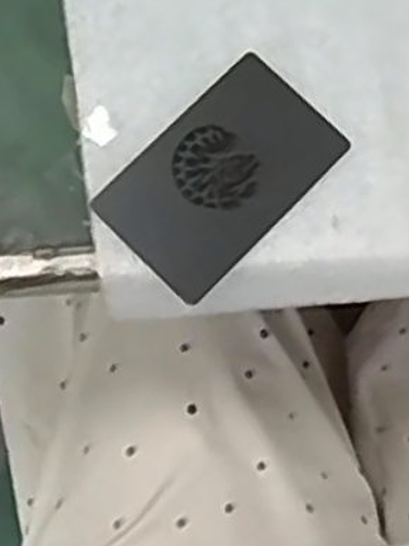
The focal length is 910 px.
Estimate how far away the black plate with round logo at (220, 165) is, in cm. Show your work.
Edge pixels: (301, 97), (140, 260)
True size ≈ 8.5 cm
Apparent size = √((301 - 140)² + (260 - 97)²) = 229 px
Distance = focal length · true size / apparent size = 910 · 8.5 / 229 = 33.8 cm
